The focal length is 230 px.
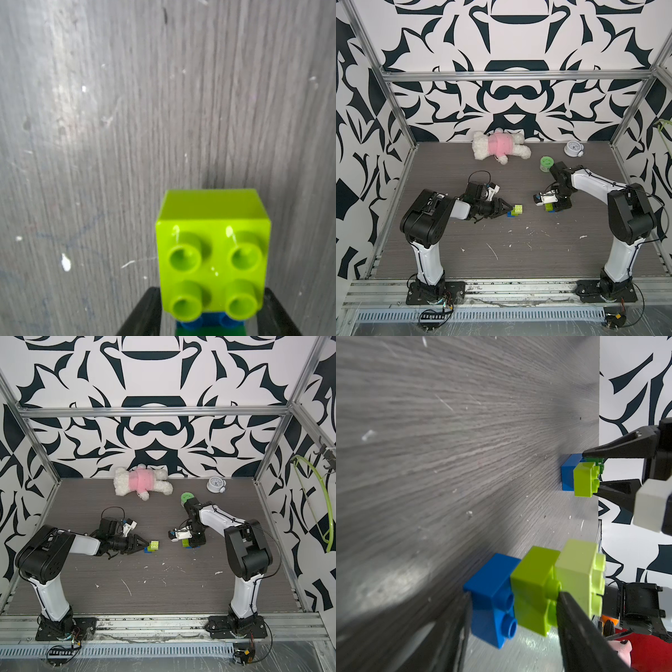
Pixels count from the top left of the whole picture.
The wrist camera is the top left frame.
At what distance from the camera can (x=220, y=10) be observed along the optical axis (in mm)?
77

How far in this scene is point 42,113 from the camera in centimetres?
10.1

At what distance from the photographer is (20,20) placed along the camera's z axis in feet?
0.298

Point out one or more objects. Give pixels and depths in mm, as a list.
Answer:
- lime-on-blue chunk (213, 244): 63 mm

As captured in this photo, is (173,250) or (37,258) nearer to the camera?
(173,250)

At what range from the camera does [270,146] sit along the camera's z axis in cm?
8.9

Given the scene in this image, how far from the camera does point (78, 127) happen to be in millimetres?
100

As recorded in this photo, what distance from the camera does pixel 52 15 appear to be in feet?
0.289

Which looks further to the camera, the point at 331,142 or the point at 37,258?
the point at 37,258

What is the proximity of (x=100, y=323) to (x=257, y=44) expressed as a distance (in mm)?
152

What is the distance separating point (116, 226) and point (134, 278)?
0.099 feet

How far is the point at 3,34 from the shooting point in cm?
9.4

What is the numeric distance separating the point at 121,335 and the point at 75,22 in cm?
9.6

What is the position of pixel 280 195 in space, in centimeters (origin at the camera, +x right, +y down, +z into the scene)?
(5.1, 1.2, 9.5)

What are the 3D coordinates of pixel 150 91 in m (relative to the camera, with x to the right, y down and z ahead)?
(-0.006, -0.027, 0.090)

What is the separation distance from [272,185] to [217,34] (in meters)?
0.061

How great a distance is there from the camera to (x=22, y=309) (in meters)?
0.141
